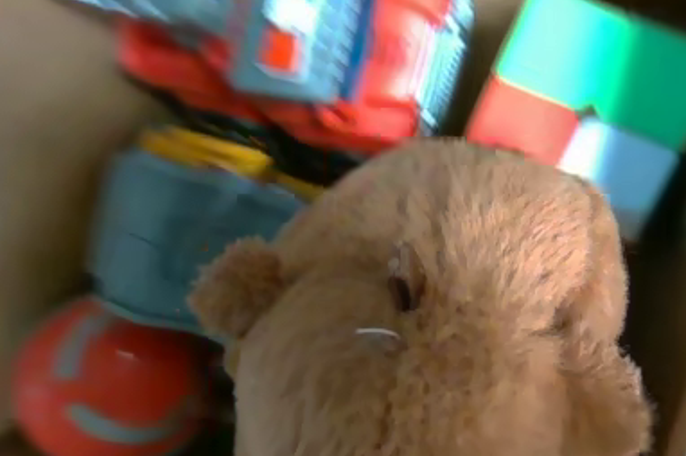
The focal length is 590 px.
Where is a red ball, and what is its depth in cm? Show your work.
Position in the image: (112, 383)
Edges: (19, 359), (199, 429)
Span in the image = √((199 − 19)² + (429 − 359)²) = 193 px
Real span ≈ 5.6 cm
Distance from the camera = focal length × real span / span in the image = 590 × 5.6 / 193 = 17.1 cm
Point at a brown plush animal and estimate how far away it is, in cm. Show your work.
Position in the image: (419, 316)
Edges: (232, 375), (638, 375)
Span in the image = 638 − 232 = 406 px
Real span ≈ 5.4 cm
Distance from the camera = focal length × real span / span in the image = 590 × 5.4 / 406 = 7.8 cm
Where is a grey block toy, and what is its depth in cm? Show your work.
Position in the image: (178, 209)
Edges: (170, 327), (210, 169)
Span in the image = √((210 − 170)² + (327 − 169)²) = 163 px
Real span ≈ 4.4 cm
Distance from the camera = focal length × real span / span in the image = 590 × 4.4 / 163 = 15.9 cm
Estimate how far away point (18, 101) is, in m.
0.165
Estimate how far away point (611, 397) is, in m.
0.074
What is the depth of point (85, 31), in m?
0.176
